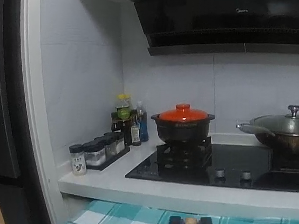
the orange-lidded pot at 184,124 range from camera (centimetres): 96.4
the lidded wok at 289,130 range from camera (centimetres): 83.5
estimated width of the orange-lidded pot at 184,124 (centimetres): 20.5
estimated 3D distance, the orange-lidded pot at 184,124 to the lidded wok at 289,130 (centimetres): 36.9
